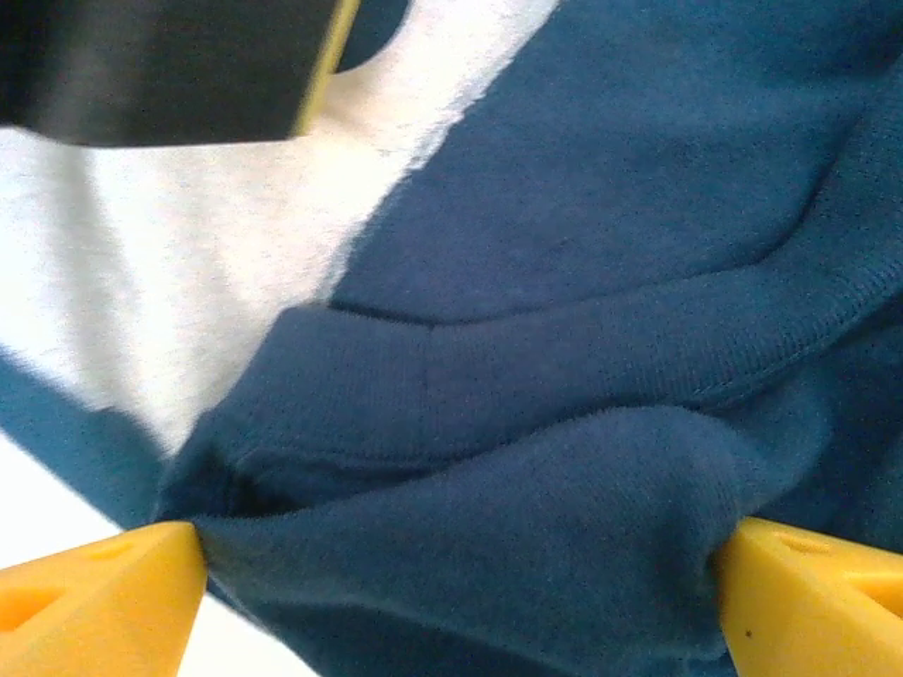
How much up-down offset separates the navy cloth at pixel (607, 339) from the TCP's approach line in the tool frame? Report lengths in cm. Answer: 2.8 centimetres up
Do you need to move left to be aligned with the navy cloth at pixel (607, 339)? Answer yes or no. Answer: no
